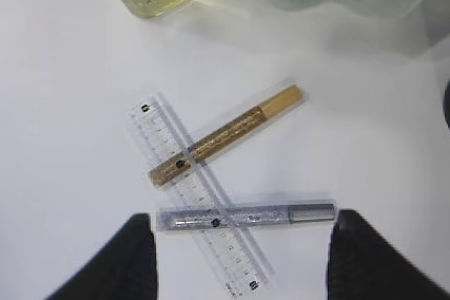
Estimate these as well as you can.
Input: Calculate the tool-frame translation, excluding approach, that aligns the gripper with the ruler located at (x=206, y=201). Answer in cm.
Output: 2.1 centimetres to the left / 14.2 centimetres down
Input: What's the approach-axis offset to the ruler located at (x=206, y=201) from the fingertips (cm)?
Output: 22.4 centimetres
